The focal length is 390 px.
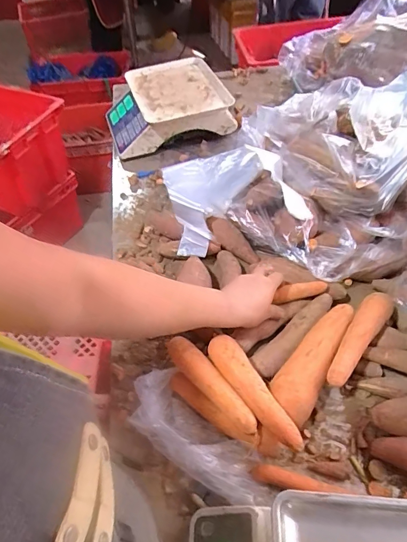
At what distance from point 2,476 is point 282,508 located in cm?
28.9

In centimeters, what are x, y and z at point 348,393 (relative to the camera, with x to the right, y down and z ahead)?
(20.8, 17.8, 55.9)

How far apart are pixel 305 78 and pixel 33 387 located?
1197 mm

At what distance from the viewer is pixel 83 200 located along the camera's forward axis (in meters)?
2.08

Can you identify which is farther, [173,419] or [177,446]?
[173,419]

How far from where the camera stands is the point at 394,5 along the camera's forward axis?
3.626 feet

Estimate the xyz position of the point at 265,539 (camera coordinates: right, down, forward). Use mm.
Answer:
(63, 274, 382)

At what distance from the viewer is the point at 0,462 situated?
0.17m

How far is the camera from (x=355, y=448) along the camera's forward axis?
1.674 ft

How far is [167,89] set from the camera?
99.8 centimetres

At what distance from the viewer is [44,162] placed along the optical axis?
5.332ft

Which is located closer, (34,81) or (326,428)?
(326,428)

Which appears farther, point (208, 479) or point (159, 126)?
point (159, 126)

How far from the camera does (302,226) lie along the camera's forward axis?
66.6cm

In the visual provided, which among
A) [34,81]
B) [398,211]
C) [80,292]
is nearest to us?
[80,292]

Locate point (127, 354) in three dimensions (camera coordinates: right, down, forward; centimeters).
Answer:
(-12.2, 13.5, 60.9)

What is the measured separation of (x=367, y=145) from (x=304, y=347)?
1.224 ft

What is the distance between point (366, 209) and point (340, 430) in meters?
0.37

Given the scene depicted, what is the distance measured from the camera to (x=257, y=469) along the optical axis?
0.48 m

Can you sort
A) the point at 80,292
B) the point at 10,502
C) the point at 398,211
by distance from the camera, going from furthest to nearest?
1. the point at 398,211
2. the point at 80,292
3. the point at 10,502

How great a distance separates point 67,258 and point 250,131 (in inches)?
20.48

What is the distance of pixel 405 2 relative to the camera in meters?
1.09

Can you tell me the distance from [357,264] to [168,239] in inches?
13.61
